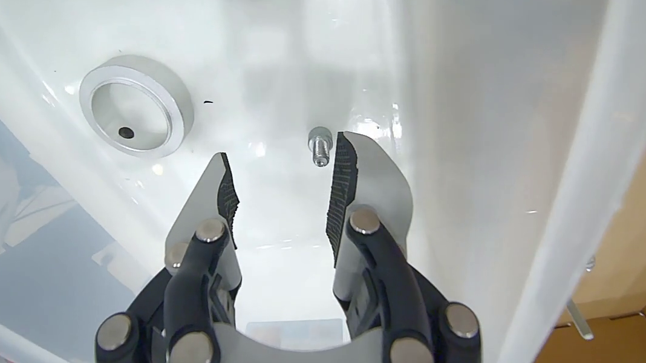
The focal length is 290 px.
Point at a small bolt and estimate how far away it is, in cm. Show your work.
Position in the image: (319, 147)
Edge pixels: (320, 126), (320, 167)
Apparent size = 167 - 126 = 41 px
Real size ≈ 2.1 cm
Depth = focal length × real size / apparent size = 290 × 2.1 / 41 = 14.9 cm
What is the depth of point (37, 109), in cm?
15.3
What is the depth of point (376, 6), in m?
0.110
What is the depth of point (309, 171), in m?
0.165
